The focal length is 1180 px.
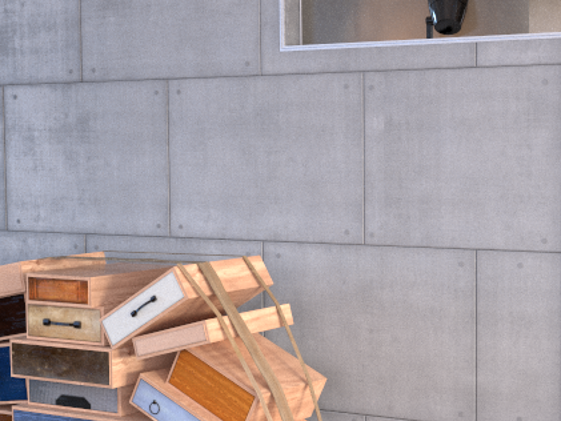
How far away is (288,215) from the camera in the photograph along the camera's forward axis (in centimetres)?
497

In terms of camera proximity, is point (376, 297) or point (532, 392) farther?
point (376, 297)

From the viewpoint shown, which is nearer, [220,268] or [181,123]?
[220,268]

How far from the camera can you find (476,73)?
445 centimetres

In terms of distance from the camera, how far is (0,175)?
5929mm

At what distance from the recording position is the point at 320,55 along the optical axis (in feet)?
15.9

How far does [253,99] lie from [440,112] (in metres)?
0.89

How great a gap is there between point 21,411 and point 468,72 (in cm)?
221

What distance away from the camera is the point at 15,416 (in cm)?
487

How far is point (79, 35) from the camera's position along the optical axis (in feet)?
18.4

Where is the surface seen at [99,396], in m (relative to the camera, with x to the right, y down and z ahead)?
(-0.69, 0.72, 4.67)

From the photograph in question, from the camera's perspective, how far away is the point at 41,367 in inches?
186

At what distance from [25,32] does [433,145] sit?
2231 mm

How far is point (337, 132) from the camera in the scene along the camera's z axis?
4816 mm

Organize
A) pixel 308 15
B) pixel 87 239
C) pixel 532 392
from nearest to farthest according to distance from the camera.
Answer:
1. pixel 532 392
2. pixel 308 15
3. pixel 87 239

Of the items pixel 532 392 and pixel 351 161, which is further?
pixel 351 161

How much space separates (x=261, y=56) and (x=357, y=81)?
485mm

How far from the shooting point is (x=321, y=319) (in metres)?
4.90

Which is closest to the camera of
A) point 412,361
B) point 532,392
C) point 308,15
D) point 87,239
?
point 532,392

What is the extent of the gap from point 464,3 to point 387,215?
0.88 metres

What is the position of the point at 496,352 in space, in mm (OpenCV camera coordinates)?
(823, 544, 4447)

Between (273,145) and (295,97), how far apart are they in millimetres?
226

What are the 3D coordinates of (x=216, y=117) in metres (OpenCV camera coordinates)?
(-0.27, -0.40, 5.17)
